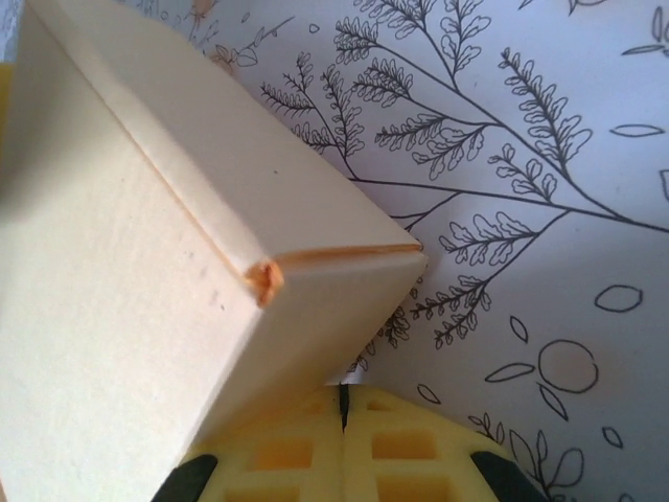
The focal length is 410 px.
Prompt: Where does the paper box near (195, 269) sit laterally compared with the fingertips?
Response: left: 23 millimeters

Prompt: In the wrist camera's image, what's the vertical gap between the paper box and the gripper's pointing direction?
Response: up: 43 millimeters

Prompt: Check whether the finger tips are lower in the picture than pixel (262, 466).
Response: no

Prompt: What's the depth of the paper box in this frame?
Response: 62 millimeters

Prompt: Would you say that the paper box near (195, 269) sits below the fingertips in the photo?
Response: no

